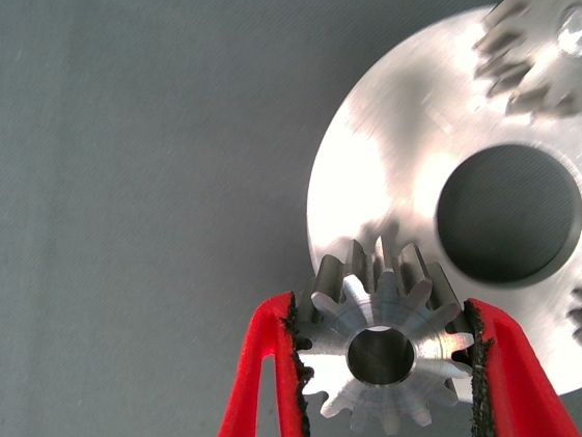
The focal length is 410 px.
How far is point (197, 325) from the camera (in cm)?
15.0
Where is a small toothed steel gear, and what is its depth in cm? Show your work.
Pixel: (379, 316)
Opposite edges: (306, 339), (470, 334)
Size in the image = √((470 - 306)² + (339 - 334)²) = 164 px
Real size ≈ 3.5 cm
Distance from the camera = focal length · real size / size in the image = 410 · 3.5 / 164 = 8.8 cm
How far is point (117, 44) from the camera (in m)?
0.14
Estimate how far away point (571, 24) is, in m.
0.10
